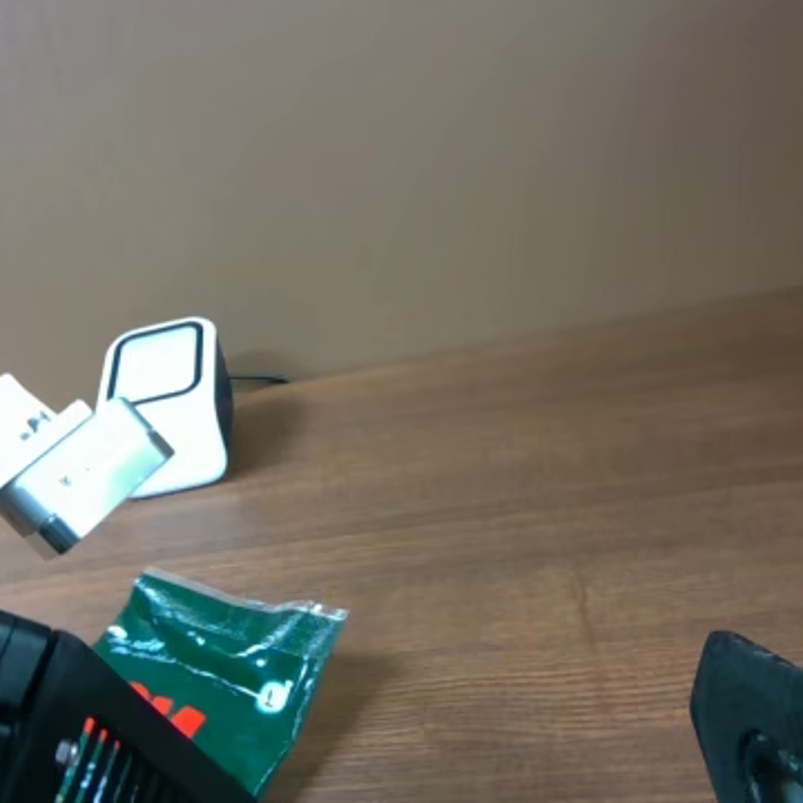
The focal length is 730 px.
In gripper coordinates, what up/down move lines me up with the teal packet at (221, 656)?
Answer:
17.6 cm down
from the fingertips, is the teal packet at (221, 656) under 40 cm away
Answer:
yes
